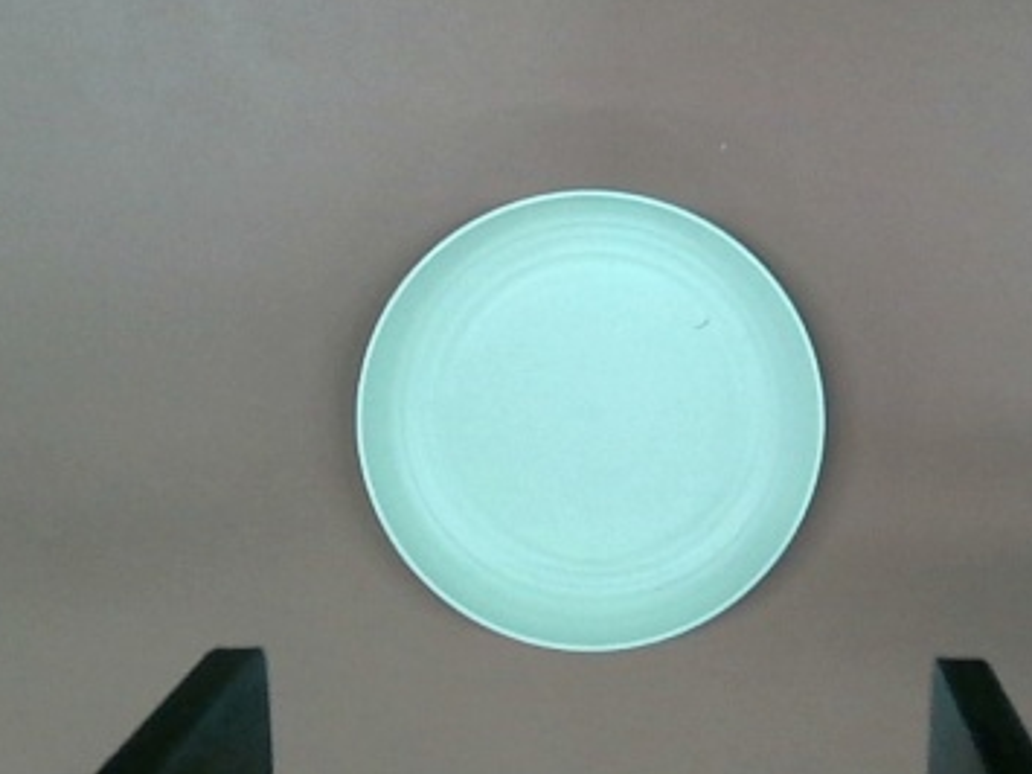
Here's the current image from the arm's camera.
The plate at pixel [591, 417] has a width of 9 in.
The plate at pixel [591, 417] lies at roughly 22 in from the camera.
